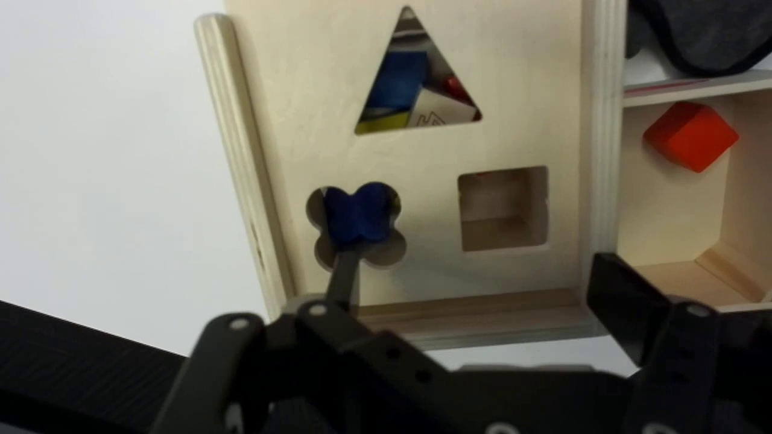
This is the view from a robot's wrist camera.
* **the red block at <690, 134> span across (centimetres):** 3.9
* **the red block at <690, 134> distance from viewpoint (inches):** 9.8
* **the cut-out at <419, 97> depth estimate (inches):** 6.5
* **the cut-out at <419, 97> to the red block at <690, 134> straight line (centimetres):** 17.8
